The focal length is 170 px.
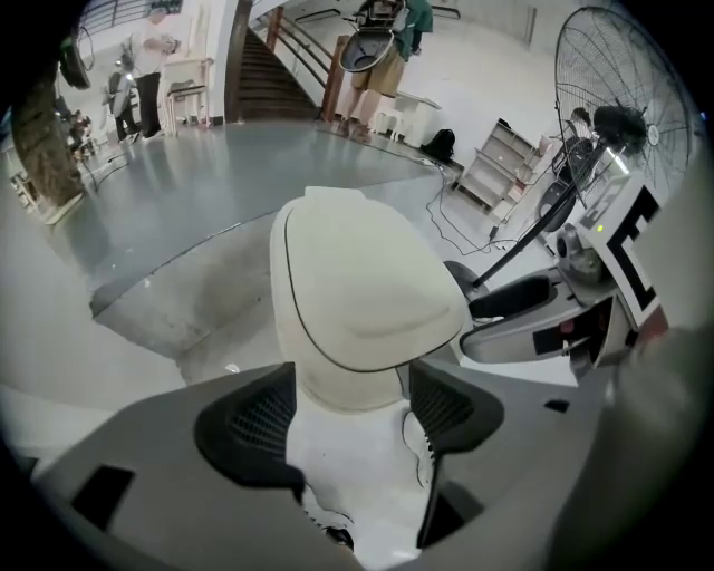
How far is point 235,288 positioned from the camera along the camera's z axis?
0.410 m

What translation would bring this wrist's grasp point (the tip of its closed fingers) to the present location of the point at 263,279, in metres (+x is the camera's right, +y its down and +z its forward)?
(-0.293, -0.067, 0.375)

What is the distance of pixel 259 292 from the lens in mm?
509

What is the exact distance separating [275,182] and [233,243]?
10.34 inches

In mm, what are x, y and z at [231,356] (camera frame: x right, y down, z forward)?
(-368, 218, 410)

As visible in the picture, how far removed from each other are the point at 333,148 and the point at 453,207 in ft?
4.915

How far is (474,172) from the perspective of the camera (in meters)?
2.054

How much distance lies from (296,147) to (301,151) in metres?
0.067

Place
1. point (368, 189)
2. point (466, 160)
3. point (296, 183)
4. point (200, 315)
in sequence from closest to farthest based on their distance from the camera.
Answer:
point (200, 315)
point (296, 183)
point (368, 189)
point (466, 160)

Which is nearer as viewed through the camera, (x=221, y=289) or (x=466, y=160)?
(x=221, y=289)

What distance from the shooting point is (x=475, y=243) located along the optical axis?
4.174ft

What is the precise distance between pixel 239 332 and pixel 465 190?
3.406 metres

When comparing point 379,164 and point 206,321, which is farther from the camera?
point 379,164

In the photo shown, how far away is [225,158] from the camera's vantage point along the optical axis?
513 mm

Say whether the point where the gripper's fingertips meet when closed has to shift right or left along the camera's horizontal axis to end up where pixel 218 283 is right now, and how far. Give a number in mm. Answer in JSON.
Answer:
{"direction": "left", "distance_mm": 350}

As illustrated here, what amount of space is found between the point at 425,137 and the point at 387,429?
3569 millimetres

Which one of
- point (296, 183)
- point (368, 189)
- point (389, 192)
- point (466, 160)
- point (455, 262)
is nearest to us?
point (296, 183)

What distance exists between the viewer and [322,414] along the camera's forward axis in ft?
1.295

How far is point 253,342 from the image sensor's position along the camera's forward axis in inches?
17.84

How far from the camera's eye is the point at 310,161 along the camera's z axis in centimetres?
63.7

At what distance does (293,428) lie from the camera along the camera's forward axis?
1.152 feet

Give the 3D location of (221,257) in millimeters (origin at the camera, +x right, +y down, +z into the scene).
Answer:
(-302, -60, 317)

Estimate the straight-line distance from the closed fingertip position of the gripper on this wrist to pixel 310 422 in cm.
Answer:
44.1

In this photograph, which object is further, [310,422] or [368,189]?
[368,189]

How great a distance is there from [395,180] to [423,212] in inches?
27.89

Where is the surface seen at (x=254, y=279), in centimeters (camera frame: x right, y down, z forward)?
(-29.6, -1.3, 45.3)

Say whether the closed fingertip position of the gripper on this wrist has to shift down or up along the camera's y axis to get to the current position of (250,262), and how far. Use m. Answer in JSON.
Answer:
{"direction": "up", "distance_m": 0.109}
